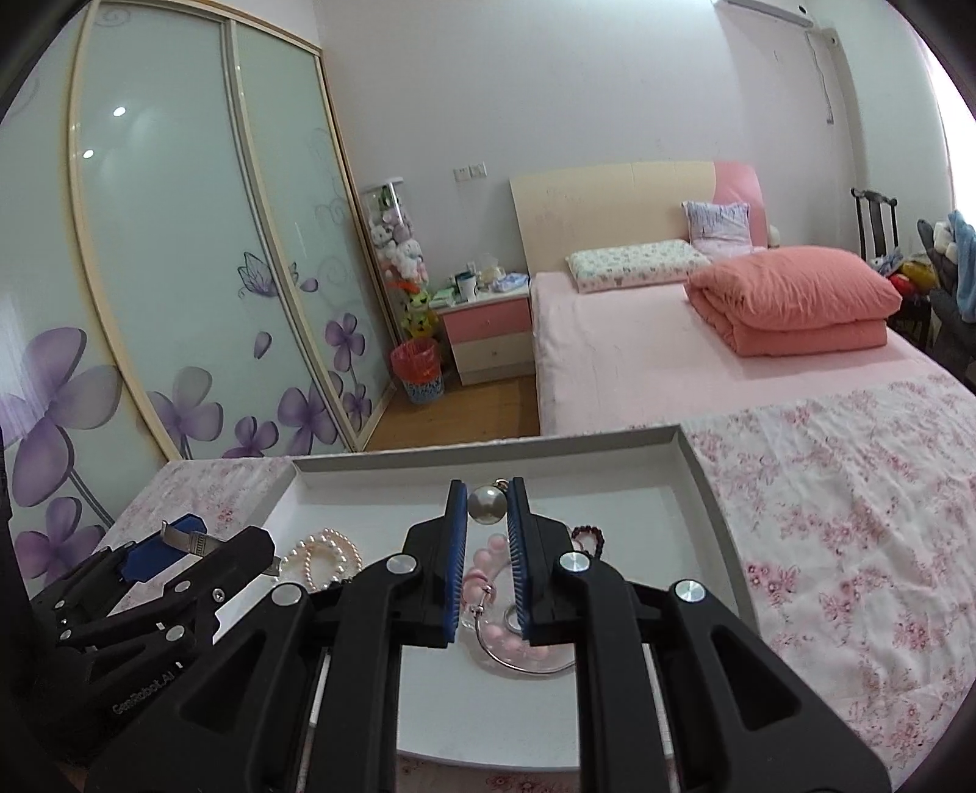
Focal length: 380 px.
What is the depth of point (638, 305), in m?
1.33
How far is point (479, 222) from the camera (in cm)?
192.9
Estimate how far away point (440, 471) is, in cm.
28.3
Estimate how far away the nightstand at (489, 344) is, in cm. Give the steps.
True size ≈ 46.1 cm
Opposite edges: (481, 293), (496, 380)
Size in pixels = √((496 - 481)² + (380 - 293)²) = 88 px
Distance from the camera = focal length × true size / size in pixels = 380 × 46.1 / 88 = 199.1 cm
